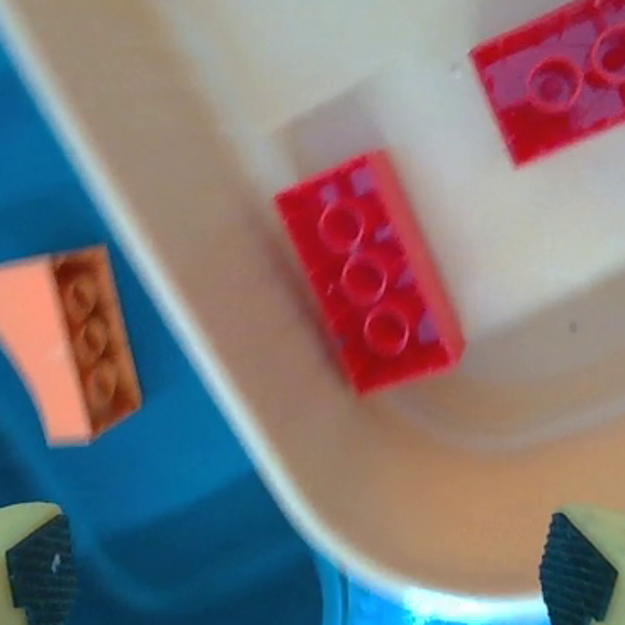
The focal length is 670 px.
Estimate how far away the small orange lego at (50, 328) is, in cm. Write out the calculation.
True size ~ 6.5 cm
Endpoints: (33, 258), (78, 443)
Size in pixels = sqrt((78 - 33)**2 + (443 - 258)**2) = 190 px
Depth = focal length * true size / size in pixels = 670 * 6.5 / 190 = 22.9 cm
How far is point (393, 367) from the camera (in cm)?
19.1
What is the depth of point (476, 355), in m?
0.203
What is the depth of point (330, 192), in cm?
18.5
